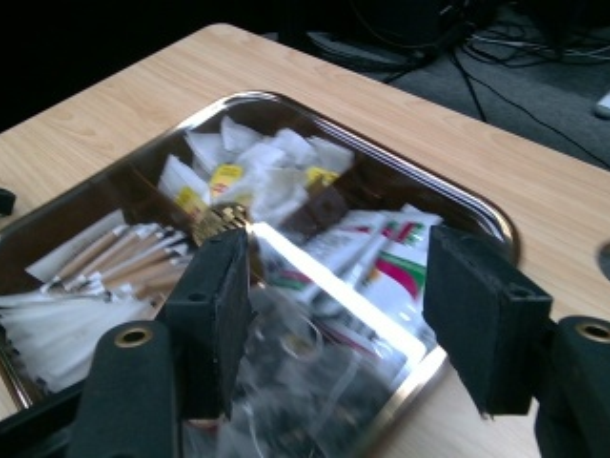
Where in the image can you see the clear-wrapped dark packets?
(319, 380)

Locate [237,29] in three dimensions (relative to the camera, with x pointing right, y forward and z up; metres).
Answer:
(-0.091, 0.551, 0.266)

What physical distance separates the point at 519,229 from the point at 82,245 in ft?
1.027

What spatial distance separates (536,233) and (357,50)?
152.7 centimetres

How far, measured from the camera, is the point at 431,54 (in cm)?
160.5

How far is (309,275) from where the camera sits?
0.799 ft

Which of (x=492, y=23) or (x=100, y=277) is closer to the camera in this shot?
(x=100, y=277)

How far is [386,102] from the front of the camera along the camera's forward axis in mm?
427

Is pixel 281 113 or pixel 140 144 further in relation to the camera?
pixel 140 144

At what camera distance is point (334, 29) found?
149.0cm

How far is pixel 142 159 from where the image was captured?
30.6cm

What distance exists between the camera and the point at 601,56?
1.587 metres

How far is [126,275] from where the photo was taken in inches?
10.06

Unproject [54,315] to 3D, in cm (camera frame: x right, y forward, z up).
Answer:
(-14.1, 23.0, -4.9)

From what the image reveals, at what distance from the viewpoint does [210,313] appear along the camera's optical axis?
69 mm

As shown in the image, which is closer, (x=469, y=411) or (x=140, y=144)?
(x=469, y=411)

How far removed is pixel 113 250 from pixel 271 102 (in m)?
0.168

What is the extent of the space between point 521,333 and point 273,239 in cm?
19.9
